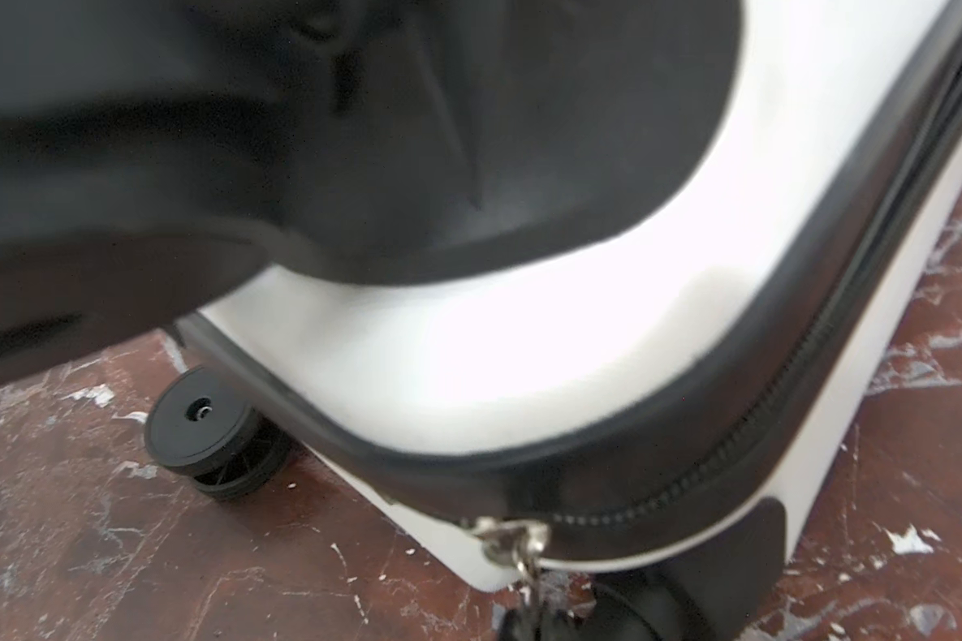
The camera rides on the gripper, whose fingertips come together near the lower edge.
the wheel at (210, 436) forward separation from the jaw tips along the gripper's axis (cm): 15.4
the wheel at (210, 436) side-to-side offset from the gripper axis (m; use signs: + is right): -0.151
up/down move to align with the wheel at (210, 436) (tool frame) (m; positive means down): 0.079
